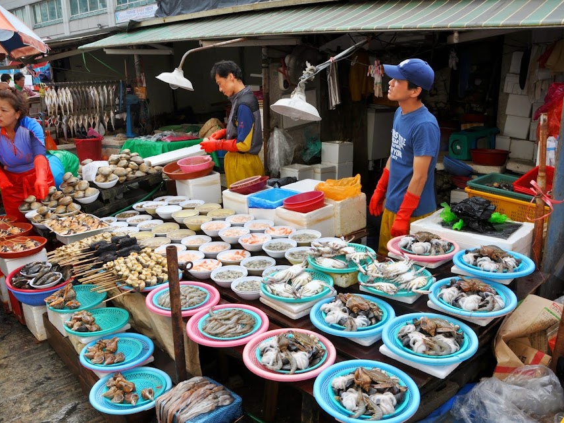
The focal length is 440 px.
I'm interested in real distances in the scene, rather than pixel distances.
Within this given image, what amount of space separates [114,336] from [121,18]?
23.6m

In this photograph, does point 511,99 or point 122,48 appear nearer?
point 511,99

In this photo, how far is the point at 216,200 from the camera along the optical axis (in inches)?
233

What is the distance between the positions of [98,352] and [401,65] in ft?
10.4

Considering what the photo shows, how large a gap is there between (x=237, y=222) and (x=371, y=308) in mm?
2166

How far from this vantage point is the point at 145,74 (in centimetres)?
1315

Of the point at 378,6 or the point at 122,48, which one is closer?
the point at 378,6

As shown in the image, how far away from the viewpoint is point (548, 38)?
6800mm

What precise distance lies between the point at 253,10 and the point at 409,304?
21.6 feet

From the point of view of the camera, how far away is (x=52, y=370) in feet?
13.5

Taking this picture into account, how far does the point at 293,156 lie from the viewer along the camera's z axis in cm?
819

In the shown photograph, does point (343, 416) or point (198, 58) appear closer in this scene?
point (343, 416)

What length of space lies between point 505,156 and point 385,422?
6596mm

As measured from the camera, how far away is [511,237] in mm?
3403

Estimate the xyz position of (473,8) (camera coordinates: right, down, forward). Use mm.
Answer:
(1975, -2099, 4628)

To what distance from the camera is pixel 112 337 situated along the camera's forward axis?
3.49m

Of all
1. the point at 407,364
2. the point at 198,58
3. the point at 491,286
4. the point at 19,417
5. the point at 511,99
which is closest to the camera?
the point at 407,364

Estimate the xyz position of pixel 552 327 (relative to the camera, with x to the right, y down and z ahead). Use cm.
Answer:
(207, 89, 345)

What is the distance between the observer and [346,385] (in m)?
2.26

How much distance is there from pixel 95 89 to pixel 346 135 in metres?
5.56

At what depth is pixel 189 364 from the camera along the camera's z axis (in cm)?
322

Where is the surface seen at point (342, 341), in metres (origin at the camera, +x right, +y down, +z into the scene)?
(0.36, 0.78, 2.67)

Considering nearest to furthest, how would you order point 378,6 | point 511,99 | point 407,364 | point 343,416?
point 343,416 → point 407,364 → point 378,6 → point 511,99
